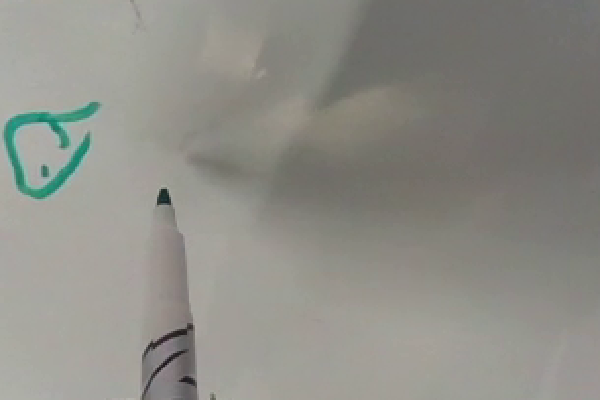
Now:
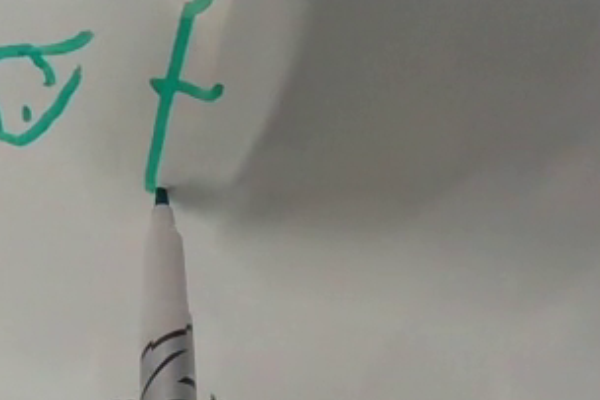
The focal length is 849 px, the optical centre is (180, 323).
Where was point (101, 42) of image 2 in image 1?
[107, 111]
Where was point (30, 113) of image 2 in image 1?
[48, 170]
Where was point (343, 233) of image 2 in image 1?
[321, 279]
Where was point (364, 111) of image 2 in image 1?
[334, 172]
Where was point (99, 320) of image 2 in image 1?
[109, 355]
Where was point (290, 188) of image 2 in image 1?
[272, 238]
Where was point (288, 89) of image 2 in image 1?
[267, 153]
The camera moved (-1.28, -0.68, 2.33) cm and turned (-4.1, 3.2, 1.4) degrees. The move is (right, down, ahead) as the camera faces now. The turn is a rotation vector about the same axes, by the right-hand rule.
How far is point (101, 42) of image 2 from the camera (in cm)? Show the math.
Same point in image 1: (107, 111)
Lens distortion: small
With the camera's turn undone = (107, 111) rotated by (4.1, -3.2, -1.4) degrees = (51, 46)
Parallax in x = 51 - 101 = -50 px
Pixels from centre = 51 - 180 = -129 px
Depth = (focal length · move right - pixels from centre · move ahead) / parallax = (849 · (-1.28) - (-129) · 2.33) / (-50) = (-1086.72 - (-300.57)) / (-50) = -786.15 / (-50) = 15.7 cm
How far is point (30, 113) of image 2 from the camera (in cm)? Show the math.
Same point in image 1: (48, 170)
Lens distortion: small
With the camera's turn undone = (48, 170) rotated by (4.1, -3.2, -1.4) degrees = (-8, 108)
Parallax in x = -8 - 30 = -38 px
Pixels from centre = -8 - 180 = -188 px
Depth = (focal length · move right - pixels from centre · move ahead) / parallax = (849 · (-1.28) - (-188) · 2.33) / (-38) = (-1086.72 - (-438.04)) / (-38) = -648.68 / (-38) = 17.1 cm
